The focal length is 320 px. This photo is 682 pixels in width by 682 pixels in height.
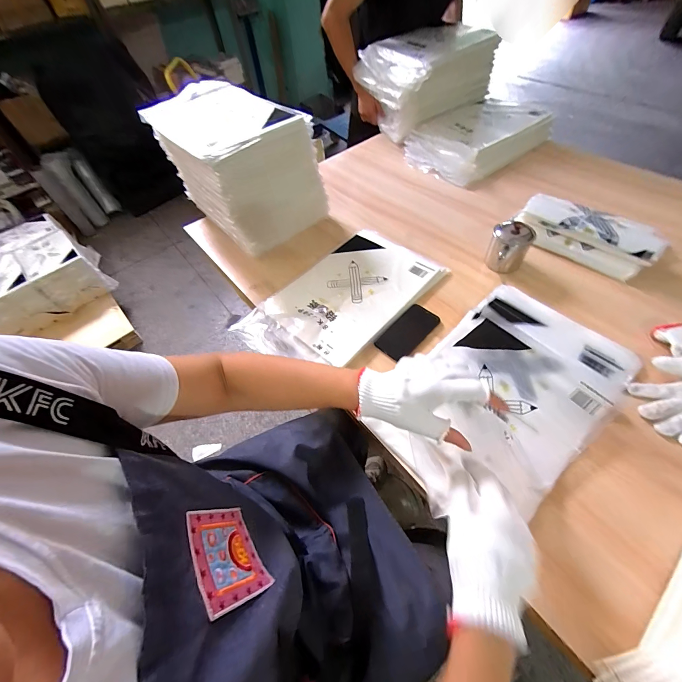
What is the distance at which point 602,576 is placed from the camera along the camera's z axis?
1.459 feet

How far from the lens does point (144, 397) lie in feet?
1.00

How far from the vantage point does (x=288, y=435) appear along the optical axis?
63.5 cm

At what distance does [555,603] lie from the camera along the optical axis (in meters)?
0.43

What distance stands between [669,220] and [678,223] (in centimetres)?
2.4

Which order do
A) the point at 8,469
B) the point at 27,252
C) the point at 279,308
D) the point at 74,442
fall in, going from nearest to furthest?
1. the point at 8,469
2. the point at 74,442
3. the point at 279,308
4. the point at 27,252

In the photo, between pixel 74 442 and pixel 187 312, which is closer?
pixel 74 442

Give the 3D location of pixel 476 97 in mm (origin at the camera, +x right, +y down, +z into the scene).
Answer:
(556, -1000, 1300)

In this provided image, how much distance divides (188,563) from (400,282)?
0.68m

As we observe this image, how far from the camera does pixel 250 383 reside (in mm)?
394

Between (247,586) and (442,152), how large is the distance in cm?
123.0

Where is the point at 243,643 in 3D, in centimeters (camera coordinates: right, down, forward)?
(-7.2, 22.2, 23.3)

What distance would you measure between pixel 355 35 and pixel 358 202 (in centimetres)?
86.6

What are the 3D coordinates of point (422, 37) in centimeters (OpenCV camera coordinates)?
(29.8, -111.0, 116.0)

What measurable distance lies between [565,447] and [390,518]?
0.33m

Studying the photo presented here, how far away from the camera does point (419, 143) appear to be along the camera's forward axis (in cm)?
113.0

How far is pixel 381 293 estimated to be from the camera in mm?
774

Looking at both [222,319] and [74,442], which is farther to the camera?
[222,319]

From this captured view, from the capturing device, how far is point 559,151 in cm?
115.3

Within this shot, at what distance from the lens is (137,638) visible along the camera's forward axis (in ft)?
0.62

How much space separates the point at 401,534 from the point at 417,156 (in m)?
1.15

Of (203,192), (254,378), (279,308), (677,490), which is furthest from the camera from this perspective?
(203,192)

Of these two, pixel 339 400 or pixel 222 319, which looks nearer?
pixel 339 400
